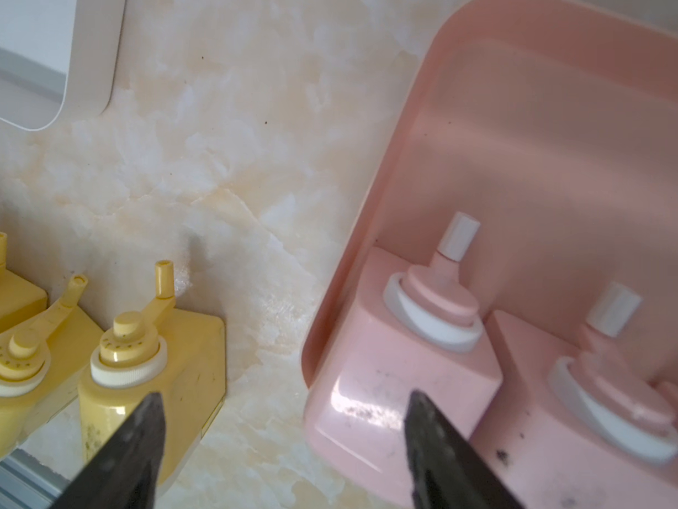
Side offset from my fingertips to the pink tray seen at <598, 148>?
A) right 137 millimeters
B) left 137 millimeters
A) right 137 millimeters
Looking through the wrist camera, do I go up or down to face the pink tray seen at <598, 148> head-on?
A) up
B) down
A) up
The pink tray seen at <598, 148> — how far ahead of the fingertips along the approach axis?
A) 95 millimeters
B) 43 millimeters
A) 95 millimeters
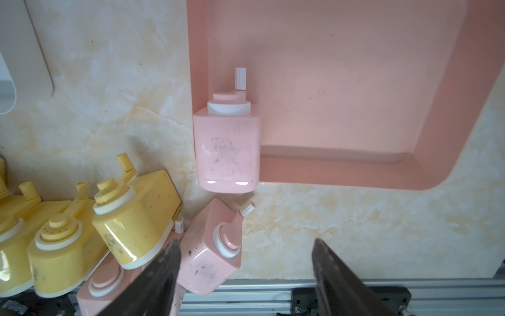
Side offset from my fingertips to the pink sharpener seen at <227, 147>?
left 16 millimeters
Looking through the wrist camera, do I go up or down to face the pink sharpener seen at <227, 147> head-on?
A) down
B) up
B) up
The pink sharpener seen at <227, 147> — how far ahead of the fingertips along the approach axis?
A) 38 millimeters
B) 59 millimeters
B) 59 millimeters
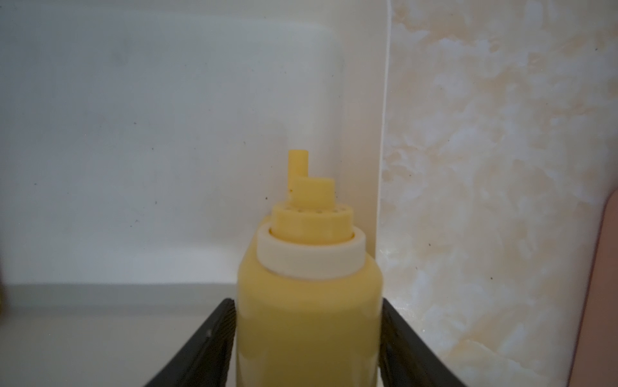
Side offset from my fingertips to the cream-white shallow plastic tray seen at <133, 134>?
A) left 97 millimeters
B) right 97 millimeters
A) left 97 millimeters
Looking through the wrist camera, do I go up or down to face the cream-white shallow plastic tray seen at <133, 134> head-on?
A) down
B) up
B) up
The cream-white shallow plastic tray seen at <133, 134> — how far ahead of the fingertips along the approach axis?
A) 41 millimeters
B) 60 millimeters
B) 60 millimeters
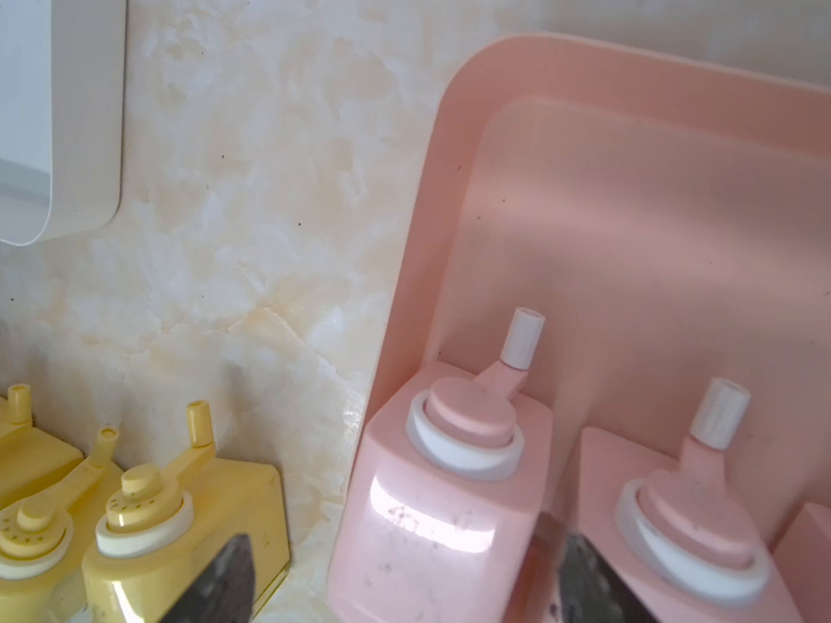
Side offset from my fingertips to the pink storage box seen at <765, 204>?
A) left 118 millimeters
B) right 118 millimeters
B) right 118 millimeters
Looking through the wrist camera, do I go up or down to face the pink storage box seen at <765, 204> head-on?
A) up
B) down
A) up
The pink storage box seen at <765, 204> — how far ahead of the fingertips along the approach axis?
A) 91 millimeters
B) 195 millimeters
A) 91 millimeters
